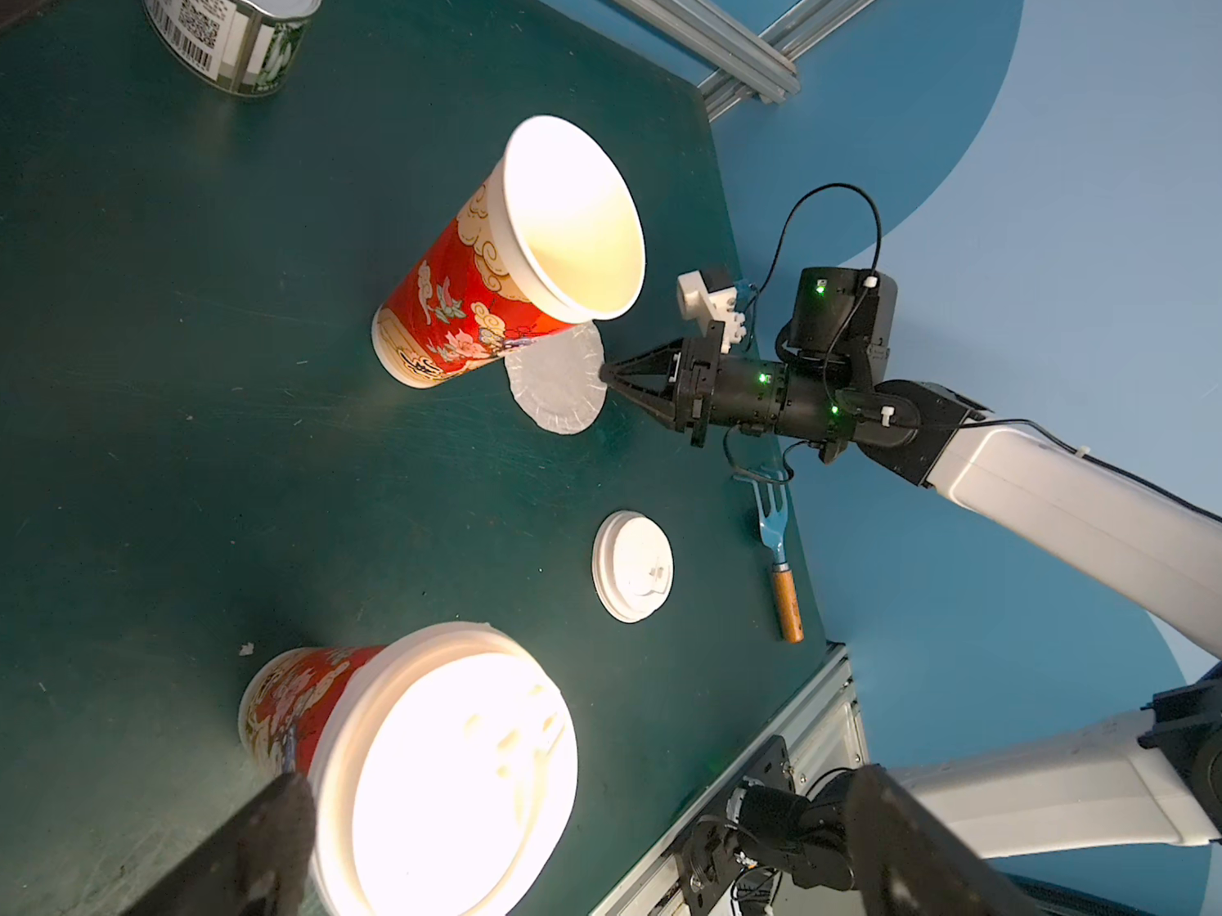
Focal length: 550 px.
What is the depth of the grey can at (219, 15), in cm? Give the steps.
True size ≈ 8.6 cm
Edge pixels: (146, 15), (312, 15)
Size in the image = 312 - 146 = 166 px
Distance = focal length × true size / size in the image = 550 × 8.6 / 166 = 28.5 cm
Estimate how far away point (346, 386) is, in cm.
34.0
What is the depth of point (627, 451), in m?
0.510
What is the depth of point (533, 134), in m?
0.240
